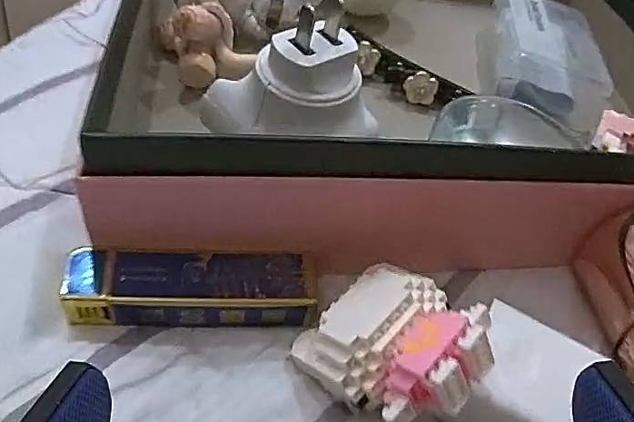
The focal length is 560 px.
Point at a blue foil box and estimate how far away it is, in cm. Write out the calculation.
Location: (205, 289)
Opposite edges: (187, 325), (189, 252)
Size in the image = sqrt((189 - 187)^2 + (325 - 252)^2) = 73 px
Real size ≈ 2.2 cm
Depth = focal length * real size / size in the image = 560 * 2.2 / 73 = 16.9 cm
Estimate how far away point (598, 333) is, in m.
0.194
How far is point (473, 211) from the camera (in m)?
0.178
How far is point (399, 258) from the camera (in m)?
0.191
